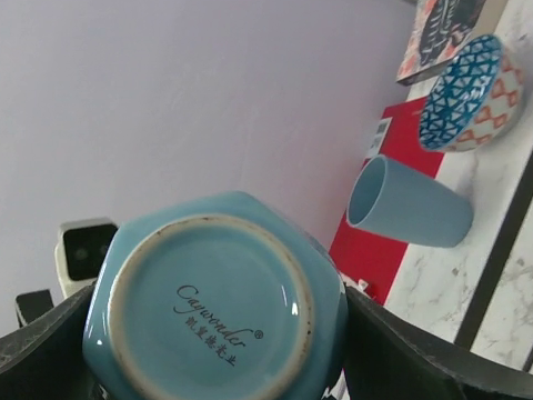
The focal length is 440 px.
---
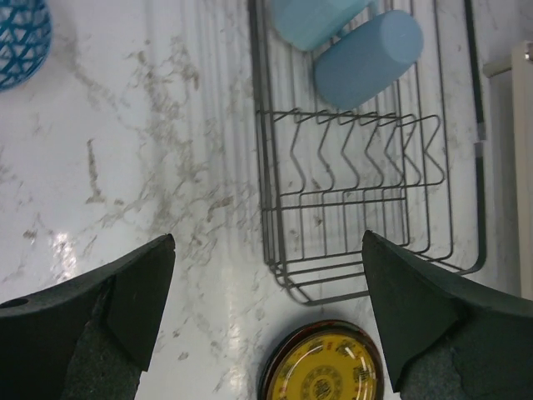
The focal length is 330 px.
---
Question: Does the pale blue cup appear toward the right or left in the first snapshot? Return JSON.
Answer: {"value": "right"}

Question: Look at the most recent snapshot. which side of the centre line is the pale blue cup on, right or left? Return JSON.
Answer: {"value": "right"}

